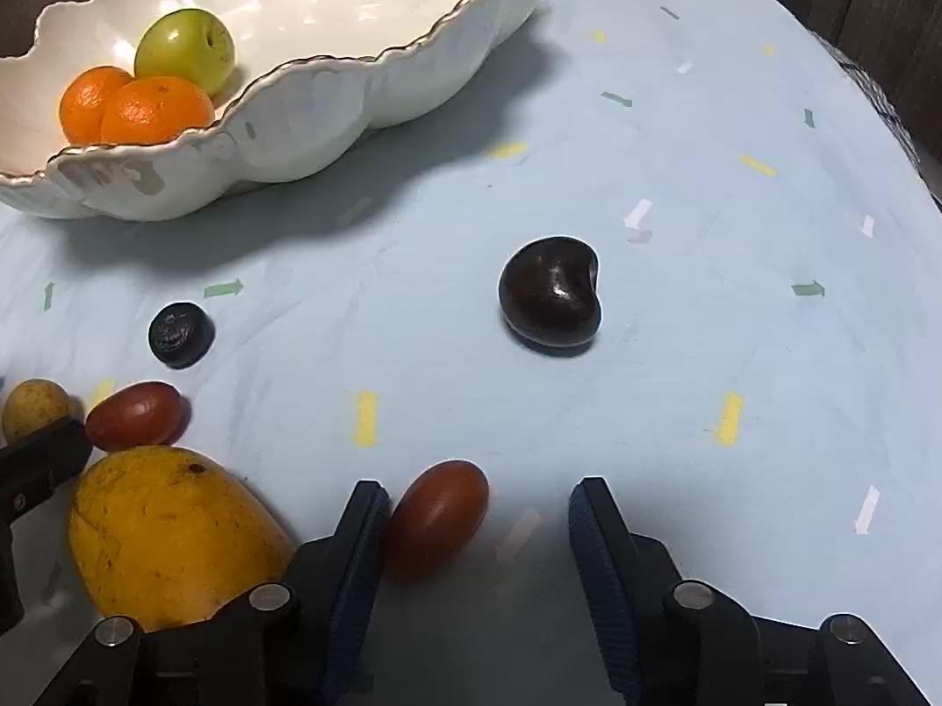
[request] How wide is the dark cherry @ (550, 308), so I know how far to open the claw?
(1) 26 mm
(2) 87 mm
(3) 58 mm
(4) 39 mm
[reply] 1
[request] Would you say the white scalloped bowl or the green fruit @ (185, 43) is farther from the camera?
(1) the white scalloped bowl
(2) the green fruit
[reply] 1
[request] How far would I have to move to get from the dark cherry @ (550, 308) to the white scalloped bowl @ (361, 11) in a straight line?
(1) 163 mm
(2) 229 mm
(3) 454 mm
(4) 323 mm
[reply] 2
